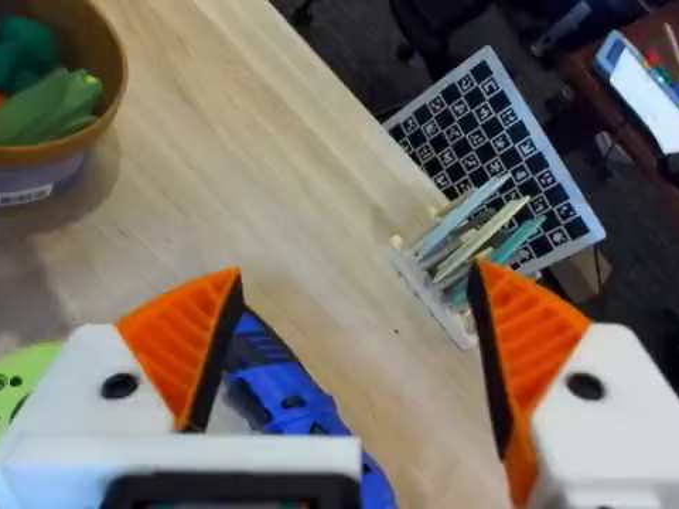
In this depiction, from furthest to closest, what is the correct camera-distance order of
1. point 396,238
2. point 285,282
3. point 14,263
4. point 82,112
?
1. point 396,238
2. point 285,282
3. point 14,263
4. point 82,112

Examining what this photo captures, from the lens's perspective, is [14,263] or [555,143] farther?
[555,143]

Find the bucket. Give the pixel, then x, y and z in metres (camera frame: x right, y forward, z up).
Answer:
(0, 105), at (-0.187, 0.283, 0.082)

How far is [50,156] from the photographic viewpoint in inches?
10.88

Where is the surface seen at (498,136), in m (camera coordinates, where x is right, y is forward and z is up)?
(0.444, 1.442, 0.331)

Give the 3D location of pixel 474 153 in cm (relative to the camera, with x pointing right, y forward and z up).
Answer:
(38.7, 148.2, 29.1)

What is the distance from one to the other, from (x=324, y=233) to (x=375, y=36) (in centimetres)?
190.8

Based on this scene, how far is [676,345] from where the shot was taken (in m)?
2.363

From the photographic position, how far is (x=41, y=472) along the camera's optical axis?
0.319ft

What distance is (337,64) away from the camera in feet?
6.393

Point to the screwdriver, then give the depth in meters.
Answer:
(283, 389), 0.343 meters

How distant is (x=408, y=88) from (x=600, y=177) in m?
1.252

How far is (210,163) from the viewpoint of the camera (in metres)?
0.435

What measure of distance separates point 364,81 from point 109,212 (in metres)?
1.756

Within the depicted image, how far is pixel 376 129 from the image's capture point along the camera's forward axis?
562mm

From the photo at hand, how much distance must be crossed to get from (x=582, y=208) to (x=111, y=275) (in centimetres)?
127.6

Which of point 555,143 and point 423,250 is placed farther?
point 555,143

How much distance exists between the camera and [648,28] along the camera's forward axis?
1.566 metres

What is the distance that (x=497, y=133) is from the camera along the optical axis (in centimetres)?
144.4
